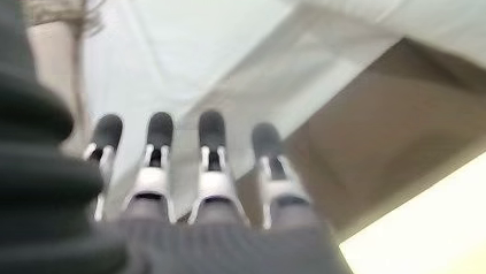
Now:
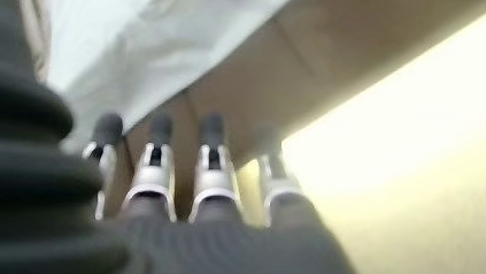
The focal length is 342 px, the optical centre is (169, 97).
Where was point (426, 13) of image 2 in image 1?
[458, 135]
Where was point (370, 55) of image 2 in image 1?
[405, 175]
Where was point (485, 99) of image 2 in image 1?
out of view
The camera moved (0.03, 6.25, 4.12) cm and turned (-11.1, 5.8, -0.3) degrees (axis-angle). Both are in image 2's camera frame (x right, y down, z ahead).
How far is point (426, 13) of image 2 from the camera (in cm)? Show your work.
In image 1: (458, 135)
Lens distortion: small
Without the rotation = (458, 135) rotated by (11.1, -5.8, 0.3) degrees = (402, 69)
Disparity in y = 69 - 13 = 56 px
Pixels from centre = 69 - 97 = -28 px
Depth = (focal length · move down - pixels from centre · move ahead) / disparity = (342 · 6.25 - (-28) · 4.12) / 56 = (2137.5 - (-115.36)) / 56 = 2252.86 / 56 = 40.2 cm
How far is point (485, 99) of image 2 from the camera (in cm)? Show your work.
In image 1: out of view, so can't triangulate
Depth ≈ 45.5 cm
